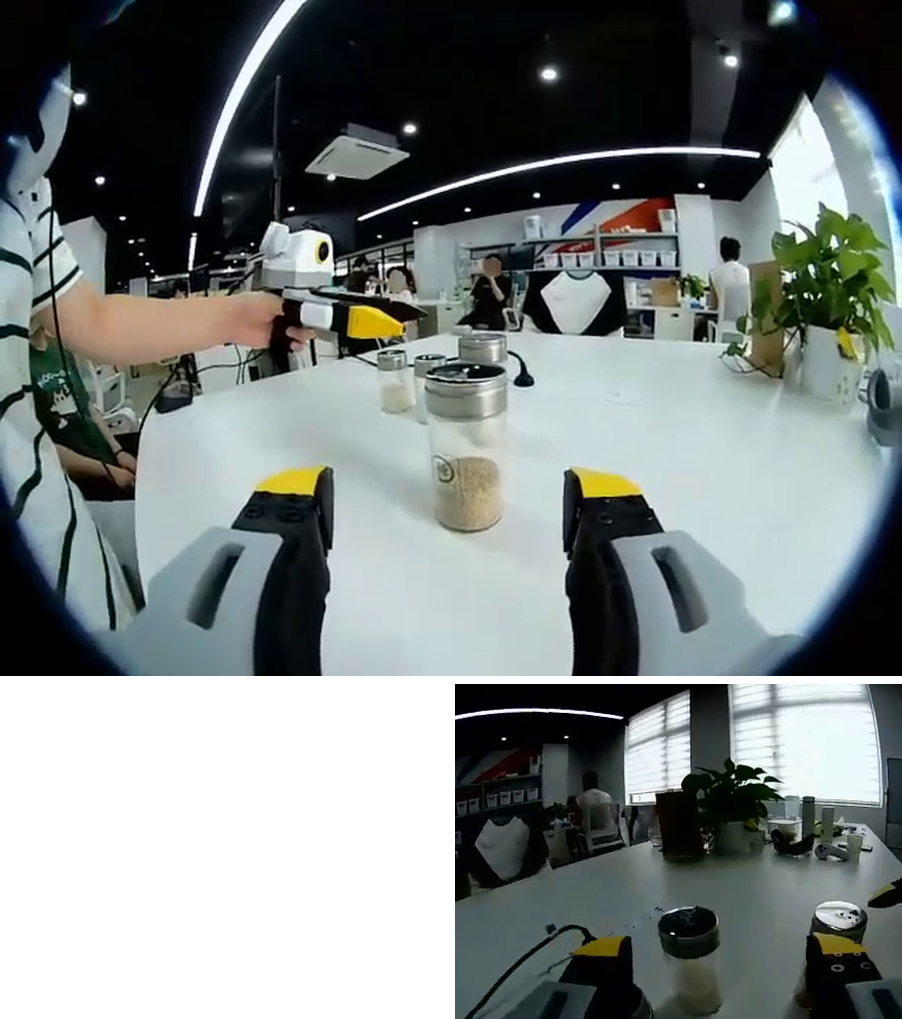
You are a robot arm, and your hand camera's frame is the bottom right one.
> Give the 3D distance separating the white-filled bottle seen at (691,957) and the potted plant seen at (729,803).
About 67.7 cm.
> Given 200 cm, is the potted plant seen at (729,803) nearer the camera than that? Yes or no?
Yes.
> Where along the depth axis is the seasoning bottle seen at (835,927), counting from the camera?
Approximately 13.3 cm.
